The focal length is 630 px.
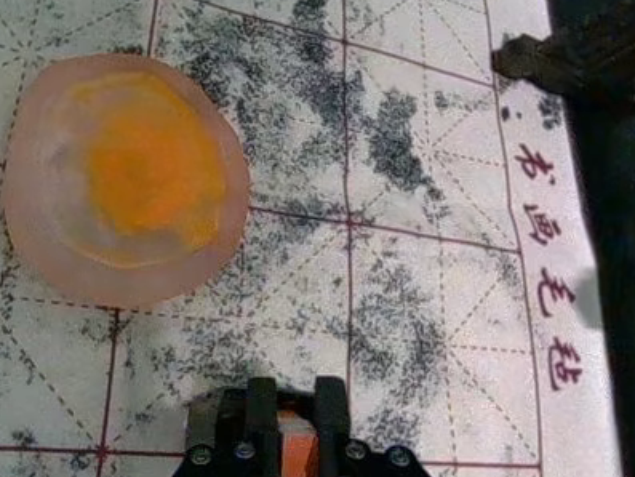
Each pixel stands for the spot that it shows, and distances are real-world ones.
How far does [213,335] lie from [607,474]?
0.203 m

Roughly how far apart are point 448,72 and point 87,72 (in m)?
0.199

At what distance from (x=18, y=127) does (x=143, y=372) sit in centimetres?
10.4

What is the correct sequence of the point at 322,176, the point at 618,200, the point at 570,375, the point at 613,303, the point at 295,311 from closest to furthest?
1. the point at 295,311
2. the point at 322,176
3. the point at 570,375
4. the point at 613,303
5. the point at 618,200

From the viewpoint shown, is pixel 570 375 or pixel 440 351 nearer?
pixel 440 351

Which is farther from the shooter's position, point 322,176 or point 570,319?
point 570,319

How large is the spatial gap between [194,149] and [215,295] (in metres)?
0.059

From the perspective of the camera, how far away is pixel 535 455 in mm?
300

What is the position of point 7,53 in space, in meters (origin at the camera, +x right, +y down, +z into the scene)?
(-0.125, -0.074, 0.239)

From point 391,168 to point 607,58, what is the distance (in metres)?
0.141

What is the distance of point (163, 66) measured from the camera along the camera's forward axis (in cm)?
25.5

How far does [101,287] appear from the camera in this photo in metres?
0.224

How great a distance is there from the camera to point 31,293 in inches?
8.75

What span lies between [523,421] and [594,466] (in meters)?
0.044

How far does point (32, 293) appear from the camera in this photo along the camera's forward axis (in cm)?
22.2

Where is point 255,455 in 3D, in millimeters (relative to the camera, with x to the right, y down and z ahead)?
(-14, 49, 145)

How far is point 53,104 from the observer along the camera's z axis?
0.232 metres

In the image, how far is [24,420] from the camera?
0.693 feet

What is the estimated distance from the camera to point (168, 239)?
0.780 feet

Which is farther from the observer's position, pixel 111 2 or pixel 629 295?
pixel 629 295

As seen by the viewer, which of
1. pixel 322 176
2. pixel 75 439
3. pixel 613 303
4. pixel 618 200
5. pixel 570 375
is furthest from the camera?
pixel 618 200

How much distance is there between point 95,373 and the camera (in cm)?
22.5

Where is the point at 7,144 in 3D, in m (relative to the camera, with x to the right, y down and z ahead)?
(-0.120, -0.036, 0.232)
